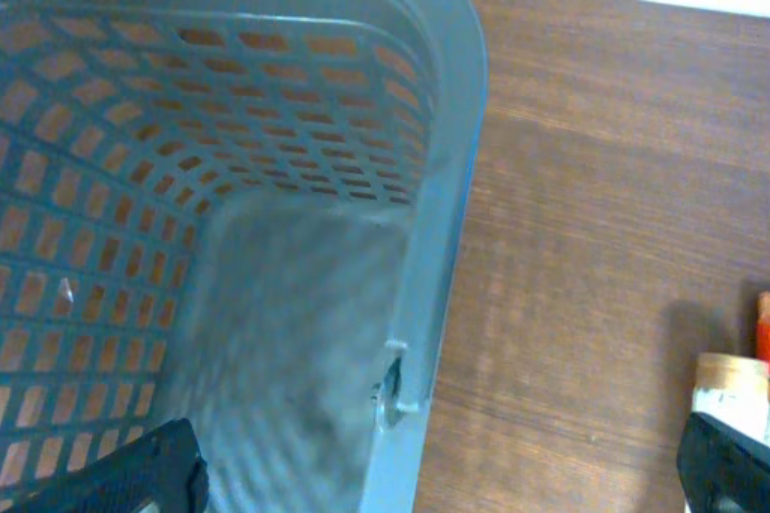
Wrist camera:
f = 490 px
does the gripper need to shift right to line up with the grey plastic shopping basket seen at (219, 144)
Reply YES or NO.
Answer:
NO
Along the gripper's axis, how far is the grey plastic shopping basket seen at (219, 144) ahead of the jaws? In m, please. Just the number.
Answer:
0.291
